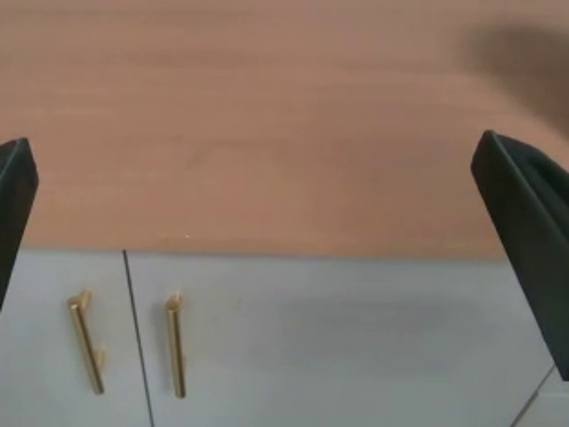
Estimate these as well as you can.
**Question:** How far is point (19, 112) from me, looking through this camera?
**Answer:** About 52.3 cm.

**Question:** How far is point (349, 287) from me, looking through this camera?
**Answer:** About 50.0 cm.

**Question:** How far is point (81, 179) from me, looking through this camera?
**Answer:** About 46.3 cm.

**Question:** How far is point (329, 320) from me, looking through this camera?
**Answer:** About 53.6 cm.

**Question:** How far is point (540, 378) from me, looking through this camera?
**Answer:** About 64.4 cm.

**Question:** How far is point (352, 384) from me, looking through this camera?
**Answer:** About 63.2 cm.

